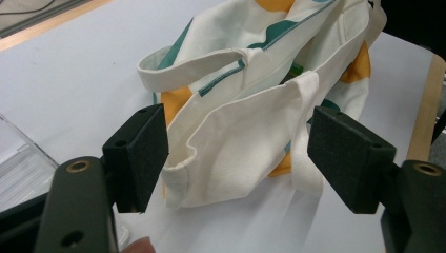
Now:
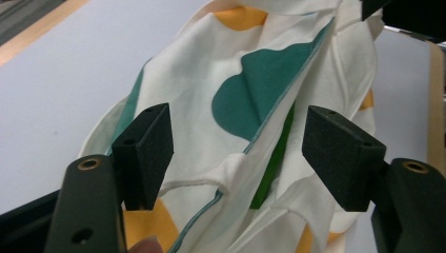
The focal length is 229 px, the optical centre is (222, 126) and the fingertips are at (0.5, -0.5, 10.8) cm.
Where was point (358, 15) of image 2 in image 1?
out of view
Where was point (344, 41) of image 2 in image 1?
[349, 15]
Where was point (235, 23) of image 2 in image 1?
[266, 3]
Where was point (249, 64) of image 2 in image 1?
[273, 33]
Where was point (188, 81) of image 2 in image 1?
[224, 34]
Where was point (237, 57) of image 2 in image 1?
[263, 32]
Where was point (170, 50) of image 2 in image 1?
[215, 8]
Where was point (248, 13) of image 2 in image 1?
out of view
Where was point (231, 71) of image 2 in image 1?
[257, 40]
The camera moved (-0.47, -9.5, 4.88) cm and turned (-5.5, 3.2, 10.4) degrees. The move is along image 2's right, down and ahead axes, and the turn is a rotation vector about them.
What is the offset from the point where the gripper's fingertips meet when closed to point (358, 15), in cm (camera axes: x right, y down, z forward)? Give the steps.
In image 1: out of view, so can't triangulate
Depth by eye ≈ 19.7 cm
Right of the camera ≈ 11.8 cm
Down from the camera ≈ -9.7 cm
Offset = (right, down, depth) − fingertips = (11.8, -9.7, 19.7) − (0.5, -0.5, 10.8) = (11.3, -9.2, 8.9) cm
Would the fingertips close on that exact spot? no
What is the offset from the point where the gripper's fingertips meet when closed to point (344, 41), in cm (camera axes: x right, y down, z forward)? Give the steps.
In image 1: (349, 15)
Lens distortion: small
Corrected for the turn = (349, 15) rotated by (5.5, -3.2, -10.4) degrees = (315, -31)
Parallax in y = -31 − 41 = -72 px
Pixels from centre = -31 − 126 = -157 px
Depth = (focal length × move down − pixels from centre × move ahead) / parallax = (229 × (-9.5) − (-157) × 4.88) / (-72) = (-2175.5 − (-766.16)) / (-72) = -1409.34 / (-72) = 19.6 cm
Right of the camera = (x − centre x) × depth / focal length = (344 − 222) × 19.6 / 229 = 10.4 cm
Down from the camera = (y − centre y) × depth / focal length = (41 − 126) × 19.6 / 229 = -7.3 cm
Offset = (right, down, depth) − fingertips = (10.4, -7.3, 19.6) − (0.5, -0.5, 10.8) = (9.9, -6.8, 8.8) cm
Would the fingertips close on that exact spot? no
